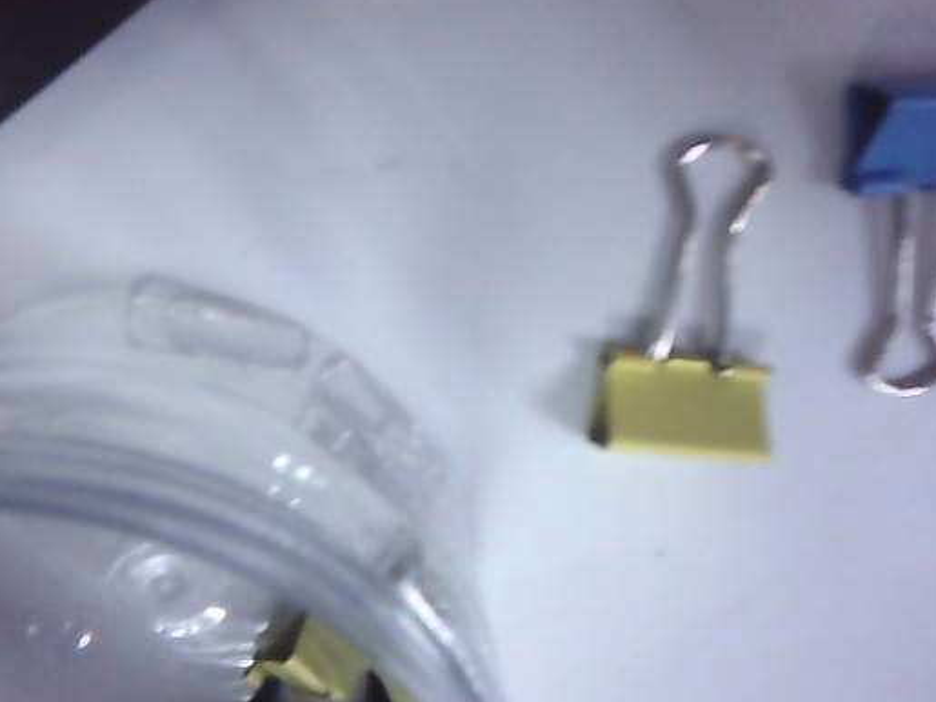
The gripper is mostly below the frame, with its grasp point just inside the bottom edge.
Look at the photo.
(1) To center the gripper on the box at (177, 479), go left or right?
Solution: The box at (177, 479) is positioned to the gripper's left.
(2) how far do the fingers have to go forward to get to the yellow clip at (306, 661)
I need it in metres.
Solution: The fingertips would draw level with the yellow clip at (306, 661) after a forward move of 0.032 metres.
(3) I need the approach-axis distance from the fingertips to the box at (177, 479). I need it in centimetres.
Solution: In the pointing direction, the distance still to close between the jaws and the box at (177, 479) is 4.1 centimetres.
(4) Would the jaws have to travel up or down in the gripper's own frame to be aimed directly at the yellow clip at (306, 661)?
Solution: In the gripper's frame, the vertical direction toward the yellow clip at (306, 661) is down.
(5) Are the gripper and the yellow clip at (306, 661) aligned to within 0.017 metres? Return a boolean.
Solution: False
